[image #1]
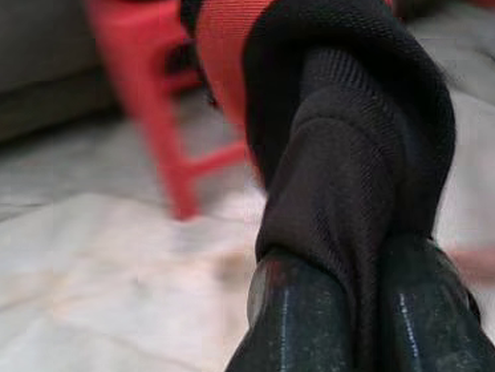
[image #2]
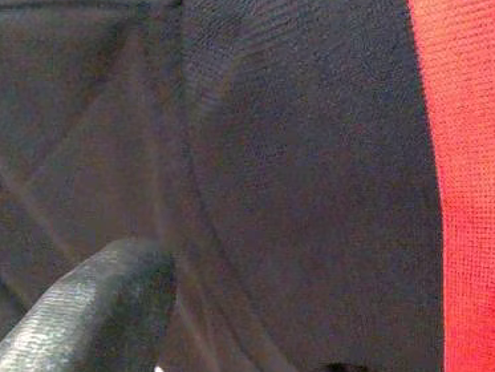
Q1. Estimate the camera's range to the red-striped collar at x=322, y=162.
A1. 10.5 cm

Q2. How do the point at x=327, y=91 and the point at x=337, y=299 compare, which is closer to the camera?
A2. the point at x=327, y=91

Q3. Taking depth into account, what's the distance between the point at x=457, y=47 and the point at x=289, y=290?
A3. 7.3 cm

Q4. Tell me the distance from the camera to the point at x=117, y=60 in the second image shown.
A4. 12.1 cm

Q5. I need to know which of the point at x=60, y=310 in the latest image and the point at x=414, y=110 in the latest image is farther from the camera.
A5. the point at x=414, y=110 in the latest image

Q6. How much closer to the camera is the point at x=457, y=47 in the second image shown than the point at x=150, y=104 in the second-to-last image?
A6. 92.9 cm

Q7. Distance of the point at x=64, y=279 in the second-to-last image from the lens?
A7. 109.6 cm

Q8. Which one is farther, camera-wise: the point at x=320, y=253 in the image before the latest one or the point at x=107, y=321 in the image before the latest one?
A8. the point at x=107, y=321 in the image before the latest one

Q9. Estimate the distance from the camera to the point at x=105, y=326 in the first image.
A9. 100.5 cm

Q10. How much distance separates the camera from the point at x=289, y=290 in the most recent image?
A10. 13.4 cm

